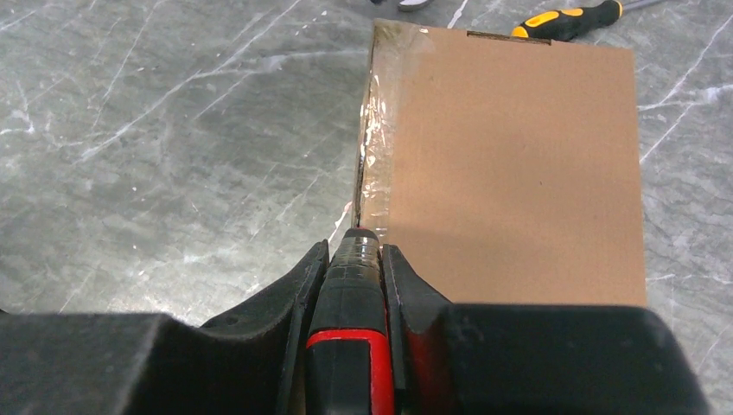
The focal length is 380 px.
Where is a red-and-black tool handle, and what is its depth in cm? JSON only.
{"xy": [349, 388], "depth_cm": 7.1}
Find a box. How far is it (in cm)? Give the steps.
Location: (500, 186)
Edge pixels: (358, 155), (639, 179)
Apparent span = sqrt((639 - 358)^2 + (179 - 155)^2) = 282 px
Real span: about 18.4 cm
Depth = focal length * real span / apparent span = 380 * 18.4 / 282 = 24.8 cm
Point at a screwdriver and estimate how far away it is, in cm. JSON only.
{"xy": [558, 25], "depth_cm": 30.0}
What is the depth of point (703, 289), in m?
0.299
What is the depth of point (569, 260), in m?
0.230
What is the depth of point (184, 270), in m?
0.276
